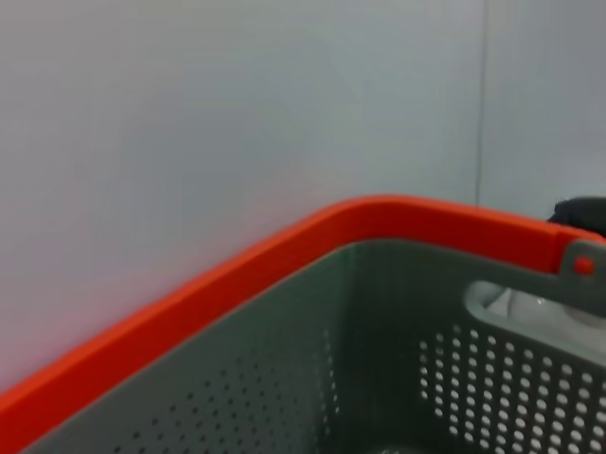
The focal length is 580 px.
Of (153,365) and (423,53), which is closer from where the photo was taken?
(153,365)

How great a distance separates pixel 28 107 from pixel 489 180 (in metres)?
0.379

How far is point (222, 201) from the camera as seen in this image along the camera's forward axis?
289 millimetres

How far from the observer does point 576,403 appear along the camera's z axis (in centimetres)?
30.4

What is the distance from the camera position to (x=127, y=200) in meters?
0.251

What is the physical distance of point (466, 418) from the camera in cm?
35.9

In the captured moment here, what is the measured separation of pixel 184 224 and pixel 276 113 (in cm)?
7.6

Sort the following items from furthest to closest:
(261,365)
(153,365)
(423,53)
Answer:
(423,53), (261,365), (153,365)

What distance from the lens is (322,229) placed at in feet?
1.040

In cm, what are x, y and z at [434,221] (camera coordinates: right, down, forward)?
(7.4, -0.5, 31.1)

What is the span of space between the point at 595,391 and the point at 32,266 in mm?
271

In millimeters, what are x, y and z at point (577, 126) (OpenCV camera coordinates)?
(282, -105, 585)

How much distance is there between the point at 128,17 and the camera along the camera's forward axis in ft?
0.753

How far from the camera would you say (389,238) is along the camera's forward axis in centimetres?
32.9

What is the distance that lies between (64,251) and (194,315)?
67 millimetres

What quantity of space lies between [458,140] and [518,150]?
0.342ft

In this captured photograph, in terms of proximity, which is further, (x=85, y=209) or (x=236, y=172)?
(x=236, y=172)

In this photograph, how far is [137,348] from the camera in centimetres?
25.7

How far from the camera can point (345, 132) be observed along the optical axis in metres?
0.340

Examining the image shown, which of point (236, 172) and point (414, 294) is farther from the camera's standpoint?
point (414, 294)

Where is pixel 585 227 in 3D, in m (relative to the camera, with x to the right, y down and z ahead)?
(0.206, -0.002, 0.414)

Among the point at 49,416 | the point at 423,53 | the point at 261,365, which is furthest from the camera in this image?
the point at 423,53

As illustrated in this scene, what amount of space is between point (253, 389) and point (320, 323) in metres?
0.054
